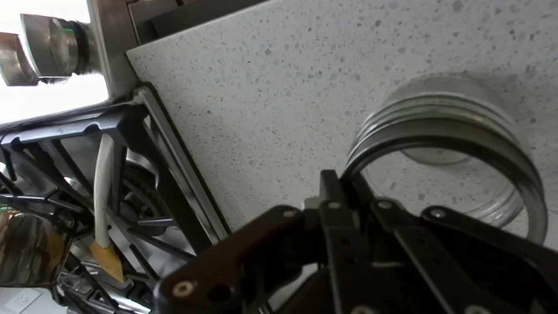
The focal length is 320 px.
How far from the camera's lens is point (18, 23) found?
273mm

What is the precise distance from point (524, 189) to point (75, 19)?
35.4 cm

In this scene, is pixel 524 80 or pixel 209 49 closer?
pixel 524 80

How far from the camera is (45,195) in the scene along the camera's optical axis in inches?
18.77

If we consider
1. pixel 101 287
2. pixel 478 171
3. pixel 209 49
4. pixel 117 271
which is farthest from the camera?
pixel 101 287

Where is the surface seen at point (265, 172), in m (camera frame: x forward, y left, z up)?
(0.304, 0.015, -0.014)

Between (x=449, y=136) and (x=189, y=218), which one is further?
(x=189, y=218)

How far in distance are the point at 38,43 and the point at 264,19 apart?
0.208 m

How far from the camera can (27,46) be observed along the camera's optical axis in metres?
0.275

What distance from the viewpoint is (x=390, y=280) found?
0.089m

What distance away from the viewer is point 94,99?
0.303 metres

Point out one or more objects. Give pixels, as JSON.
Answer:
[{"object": "ring", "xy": [455, 129]}]

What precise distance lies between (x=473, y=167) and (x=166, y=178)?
26.8cm

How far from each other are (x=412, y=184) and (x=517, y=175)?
0.114 meters

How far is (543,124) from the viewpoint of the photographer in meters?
0.184

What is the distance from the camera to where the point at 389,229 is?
0.107 metres

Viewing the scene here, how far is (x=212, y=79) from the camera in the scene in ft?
0.879

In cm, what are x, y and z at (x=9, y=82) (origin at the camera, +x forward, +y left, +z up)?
(31.9, 27.0, 7.5)
